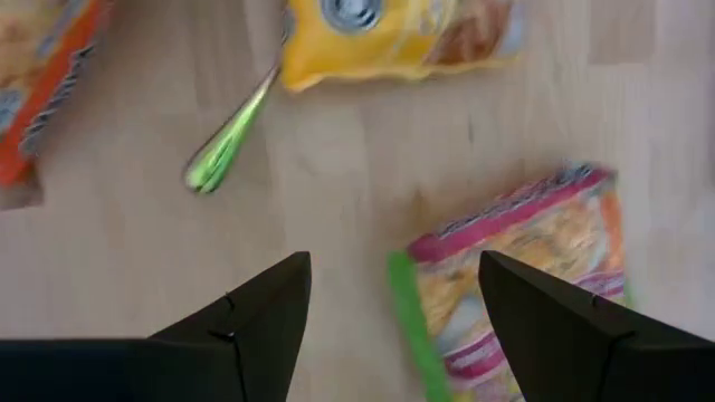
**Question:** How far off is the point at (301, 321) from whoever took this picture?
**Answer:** Approximately 0.094 m

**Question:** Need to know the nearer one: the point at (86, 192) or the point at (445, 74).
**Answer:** The point at (86, 192)

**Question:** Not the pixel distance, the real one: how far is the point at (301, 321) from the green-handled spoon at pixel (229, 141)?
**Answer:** Approximately 0.093 m

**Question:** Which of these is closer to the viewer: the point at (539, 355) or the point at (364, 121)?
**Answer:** The point at (539, 355)

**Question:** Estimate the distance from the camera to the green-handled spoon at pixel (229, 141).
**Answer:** Approximately 0.155 m

